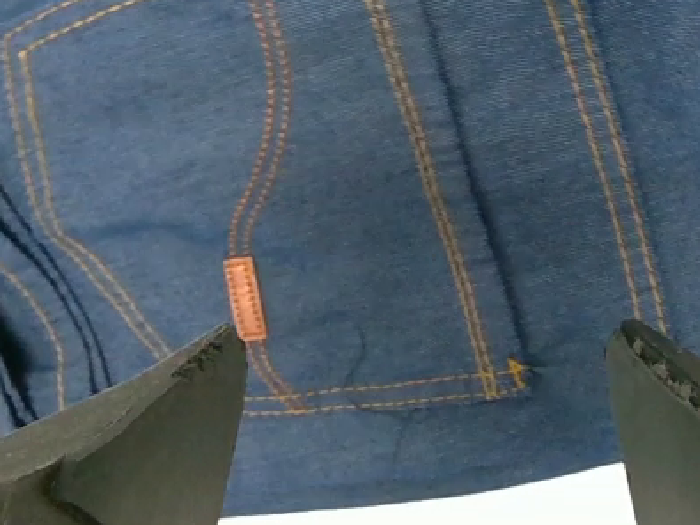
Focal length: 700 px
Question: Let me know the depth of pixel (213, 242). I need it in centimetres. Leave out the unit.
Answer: 22.8

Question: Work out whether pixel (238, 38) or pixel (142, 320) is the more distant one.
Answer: pixel (142, 320)

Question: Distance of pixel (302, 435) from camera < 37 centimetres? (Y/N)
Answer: Y

